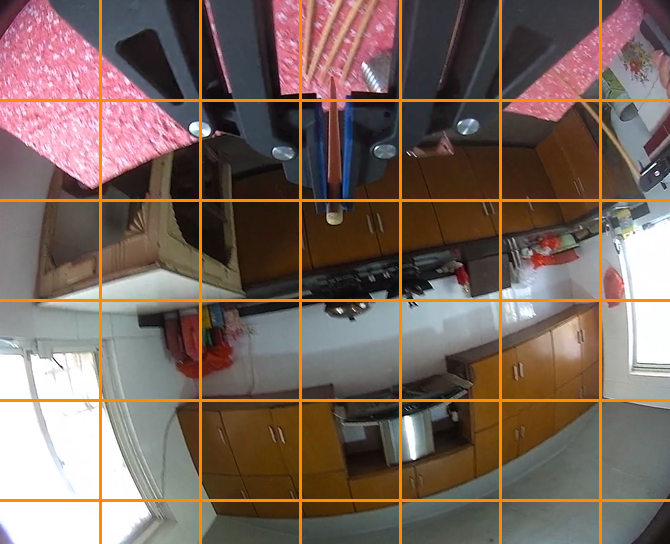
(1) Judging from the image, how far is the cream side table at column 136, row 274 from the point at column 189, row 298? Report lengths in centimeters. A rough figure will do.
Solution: approximately 52cm
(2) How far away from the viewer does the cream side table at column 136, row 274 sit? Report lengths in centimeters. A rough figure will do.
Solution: approximately 58cm
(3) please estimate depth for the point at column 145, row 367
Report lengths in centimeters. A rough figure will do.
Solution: approximately 128cm
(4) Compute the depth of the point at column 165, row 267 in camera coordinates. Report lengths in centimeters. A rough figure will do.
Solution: approximately 61cm
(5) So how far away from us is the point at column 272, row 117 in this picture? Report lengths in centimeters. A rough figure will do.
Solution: approximately 6cm
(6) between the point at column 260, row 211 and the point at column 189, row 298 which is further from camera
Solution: the point at column 260, row 211
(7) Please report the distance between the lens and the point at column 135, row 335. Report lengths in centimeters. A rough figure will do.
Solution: approximately 127cm
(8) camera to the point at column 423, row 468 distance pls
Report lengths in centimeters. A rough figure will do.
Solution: approximately 136cm
